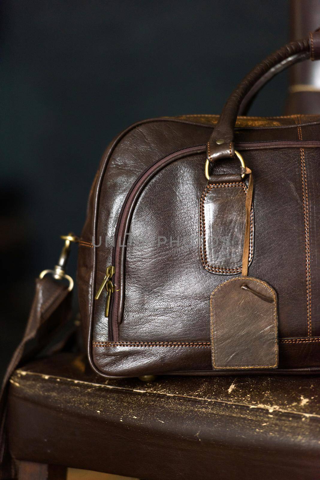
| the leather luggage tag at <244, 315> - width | 6.7cm |
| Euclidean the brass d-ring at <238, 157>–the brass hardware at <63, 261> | 26.9cm |
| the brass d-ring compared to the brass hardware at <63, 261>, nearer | The brass d-ring |
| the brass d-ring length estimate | 4.2cm |
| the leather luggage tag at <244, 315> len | 20.6cm |
